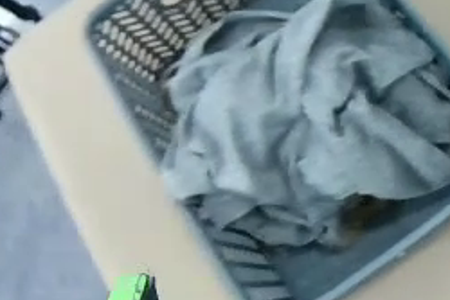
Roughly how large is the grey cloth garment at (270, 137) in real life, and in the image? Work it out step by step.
Actual size: about 21.0 cm
Edge pixels: (171, 193), (431, 49)
Size in the image = sqrt((431 - 171)^2 + (193 - 49)^2) = 297 px
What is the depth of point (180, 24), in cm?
59.7
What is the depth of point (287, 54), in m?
0.417
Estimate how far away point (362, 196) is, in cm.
52.6
